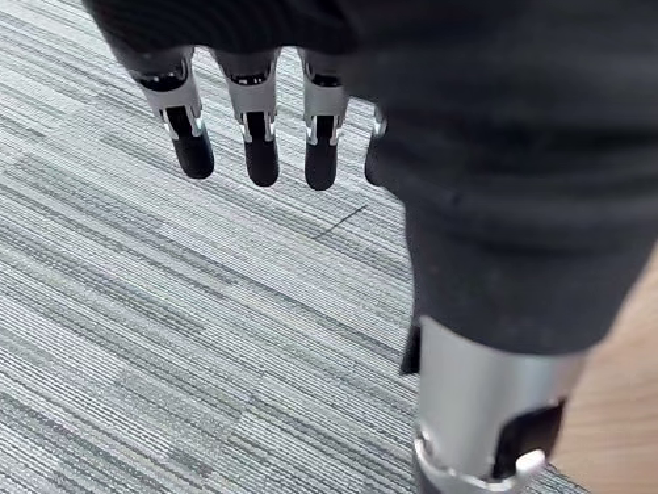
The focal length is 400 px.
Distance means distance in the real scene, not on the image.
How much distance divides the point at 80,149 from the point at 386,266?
50.9cm

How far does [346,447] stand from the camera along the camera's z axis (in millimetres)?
452

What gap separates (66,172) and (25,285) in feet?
0.62

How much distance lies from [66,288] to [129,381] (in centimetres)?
15.2

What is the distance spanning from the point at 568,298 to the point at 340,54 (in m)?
0.04

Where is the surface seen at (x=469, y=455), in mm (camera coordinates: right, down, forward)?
(22, 32, 62)

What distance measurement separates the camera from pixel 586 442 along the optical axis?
36.9 cm

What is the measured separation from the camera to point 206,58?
780mm

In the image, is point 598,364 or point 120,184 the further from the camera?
point 120,184

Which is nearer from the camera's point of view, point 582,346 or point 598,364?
point 582,346

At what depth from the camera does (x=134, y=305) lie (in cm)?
49.4

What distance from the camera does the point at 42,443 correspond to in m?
0.40

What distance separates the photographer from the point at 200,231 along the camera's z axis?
0.57m

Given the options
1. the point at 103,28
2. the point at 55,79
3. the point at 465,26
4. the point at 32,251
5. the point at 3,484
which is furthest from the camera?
the point at 55,79

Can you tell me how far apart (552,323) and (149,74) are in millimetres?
111

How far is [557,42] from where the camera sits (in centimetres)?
4.1

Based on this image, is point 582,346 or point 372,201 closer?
point 582,346

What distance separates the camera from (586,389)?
0.32 meters

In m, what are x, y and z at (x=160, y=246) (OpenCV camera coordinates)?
(-0.234, 0.000, 0.546)

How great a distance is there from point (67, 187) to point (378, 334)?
0.50 metres

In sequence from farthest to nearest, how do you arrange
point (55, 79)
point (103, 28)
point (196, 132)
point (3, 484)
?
1. point (55, 79)
2. point (3, 484)
3. point (196, 132)
4. point (103, 28)

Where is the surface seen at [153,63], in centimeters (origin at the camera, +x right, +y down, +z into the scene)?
(-4.5, -4.6, 10.0)

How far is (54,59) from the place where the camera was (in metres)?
0.71
